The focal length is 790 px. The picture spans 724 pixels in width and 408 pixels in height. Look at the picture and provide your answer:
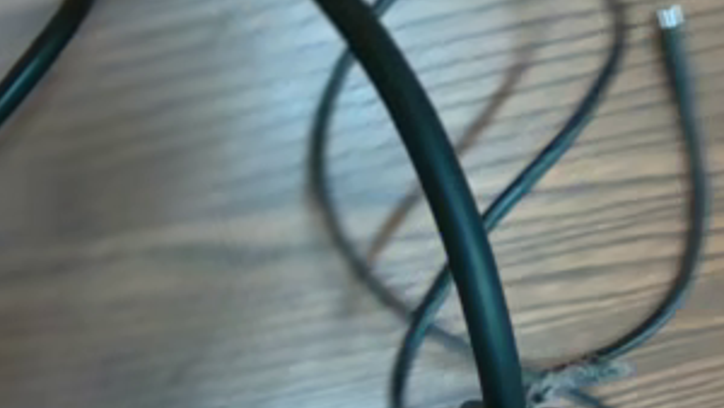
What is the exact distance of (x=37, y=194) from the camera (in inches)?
9.58

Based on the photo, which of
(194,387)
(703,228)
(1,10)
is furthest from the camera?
(703,228)

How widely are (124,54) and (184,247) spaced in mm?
59

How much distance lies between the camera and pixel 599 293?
0.913ft

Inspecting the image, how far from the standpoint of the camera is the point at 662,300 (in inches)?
11.14

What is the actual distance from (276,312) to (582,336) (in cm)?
10.9

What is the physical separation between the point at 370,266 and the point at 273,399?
5.1 cm

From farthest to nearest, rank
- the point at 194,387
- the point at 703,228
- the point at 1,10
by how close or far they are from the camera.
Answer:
the point at 703,228
the point at 194,387
the point at 1,10

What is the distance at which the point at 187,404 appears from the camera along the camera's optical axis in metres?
0.258

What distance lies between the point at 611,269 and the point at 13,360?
191mm

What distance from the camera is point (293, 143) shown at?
0.253m

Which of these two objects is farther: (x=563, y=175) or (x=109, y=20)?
(x=563, y=175)

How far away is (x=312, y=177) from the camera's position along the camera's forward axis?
0.838 ft

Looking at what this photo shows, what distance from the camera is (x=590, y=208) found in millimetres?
273

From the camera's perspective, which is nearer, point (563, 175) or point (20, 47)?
point (20, 47)

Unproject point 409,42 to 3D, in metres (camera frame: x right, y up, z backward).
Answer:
(0.016, 0.053, -0.255)

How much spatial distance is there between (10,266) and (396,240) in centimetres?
11.0

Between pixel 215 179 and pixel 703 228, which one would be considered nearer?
pixel 215 179

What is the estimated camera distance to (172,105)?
0.246 m

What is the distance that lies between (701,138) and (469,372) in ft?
0.401

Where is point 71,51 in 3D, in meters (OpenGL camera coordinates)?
(-0.080, 0.043, -0.240)

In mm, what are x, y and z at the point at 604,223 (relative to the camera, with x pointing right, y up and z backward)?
(88, -7, -275)

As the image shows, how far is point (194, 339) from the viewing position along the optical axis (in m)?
0.255
